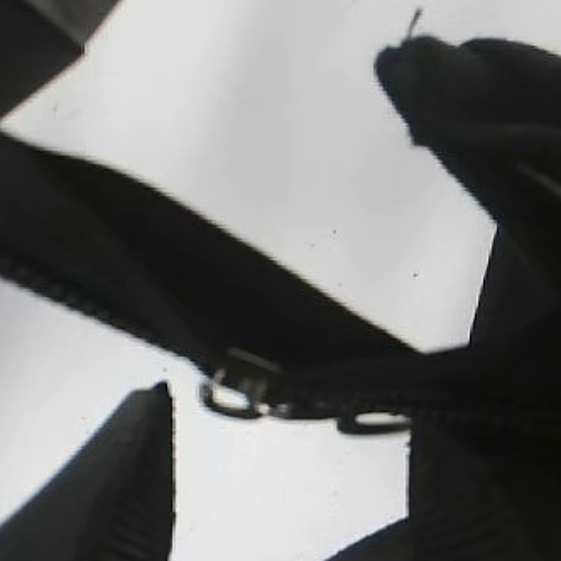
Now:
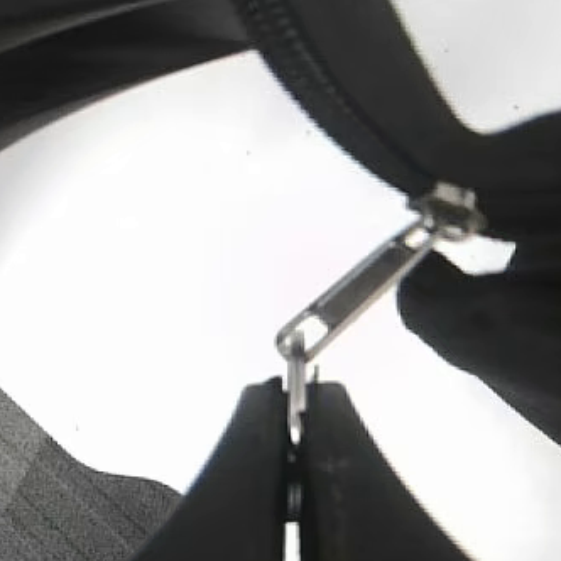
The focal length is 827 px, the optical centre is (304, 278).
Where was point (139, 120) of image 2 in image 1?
[45, 352]
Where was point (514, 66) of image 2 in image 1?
[398, 230]
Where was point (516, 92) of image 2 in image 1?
[407, 255]
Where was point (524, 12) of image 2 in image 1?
[395, 175]
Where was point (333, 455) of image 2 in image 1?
on the gripper
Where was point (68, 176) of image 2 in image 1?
out of view
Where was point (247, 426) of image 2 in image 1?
on the gripper
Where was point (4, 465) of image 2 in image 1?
out of view
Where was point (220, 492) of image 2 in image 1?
on the gripper
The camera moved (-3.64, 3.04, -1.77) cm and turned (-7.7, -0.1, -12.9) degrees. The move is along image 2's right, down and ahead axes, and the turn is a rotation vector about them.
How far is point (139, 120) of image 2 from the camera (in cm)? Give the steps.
Same point in image 1: (45, 352)
Lens distortion: small
With the camera's turn undone = (45, 352) rotated by (7.7, 0.1, 12.9) degrees = (49, 182)
Shift in x = 49 − 139 = -90 px
Pixels from centre = 49 − 304 = -255 px
Depth = (focal length × move right − pixels from centre × move ahead) ÷ shift = (827 × (-3.64) − (-255) × (-1.77)) ÷ (-90) = (-3010.28 − 451.35) ÷ (-90) = -3461.63 ÷ (-90) = 38.5 cm
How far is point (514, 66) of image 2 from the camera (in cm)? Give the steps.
Same point in image 1: (398, 230)
Lens distortion: small
With the camera's turn undone = (398, 230) rotated by (7.7, 0.1, 12.9) degrees = (422, 141)
Shift in x = 422 − 514 = -92 px
Pixels from centre = 422 − 304 = 118 px
Depth = (focal length × move right − pixels from centre × move ahead) ÷ shift = (827 × (-3.64) − 118 × (-1.77)) ÷ (-92) = (-3010.28 − (-208.86)) ÷ (-92) = -2801.42 ÷ (-92) = 30.5 cm
